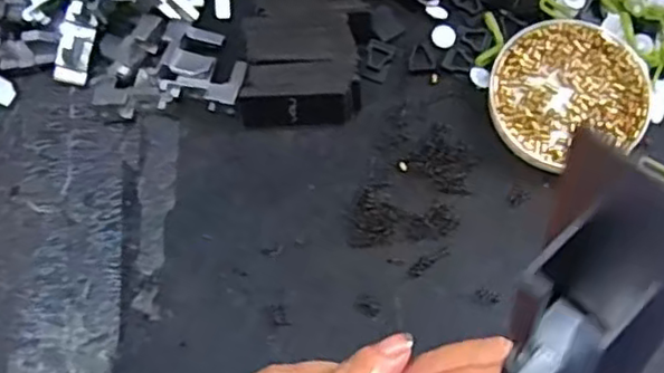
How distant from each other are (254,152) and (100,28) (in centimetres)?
9.8

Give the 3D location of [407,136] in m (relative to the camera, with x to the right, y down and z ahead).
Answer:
(0.036, -0.024, 0.341)

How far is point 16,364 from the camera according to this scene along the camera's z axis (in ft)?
1.069

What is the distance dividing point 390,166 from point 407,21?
0.078 m

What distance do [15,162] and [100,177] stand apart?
0.040 metres

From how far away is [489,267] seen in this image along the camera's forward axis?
32.6 cm

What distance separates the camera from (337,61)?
1.110 ft

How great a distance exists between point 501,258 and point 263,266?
0.108 metres

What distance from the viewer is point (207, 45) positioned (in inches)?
14.33

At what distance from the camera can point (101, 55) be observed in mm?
364

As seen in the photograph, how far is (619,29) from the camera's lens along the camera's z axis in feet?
1.122

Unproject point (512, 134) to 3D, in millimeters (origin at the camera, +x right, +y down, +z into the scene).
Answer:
(85, -24, 334)

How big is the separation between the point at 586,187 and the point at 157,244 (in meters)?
0.200

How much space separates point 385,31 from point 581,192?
0.124 metres

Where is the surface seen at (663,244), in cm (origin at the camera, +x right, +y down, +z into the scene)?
(15.3, 2.7, 32.2)

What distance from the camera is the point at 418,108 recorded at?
0.346 metres

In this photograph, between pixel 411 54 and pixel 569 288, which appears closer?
pixel 569 288

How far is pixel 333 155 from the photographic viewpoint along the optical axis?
33.9cm

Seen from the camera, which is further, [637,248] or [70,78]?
[70,78]

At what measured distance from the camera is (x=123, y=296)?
13.03 inches
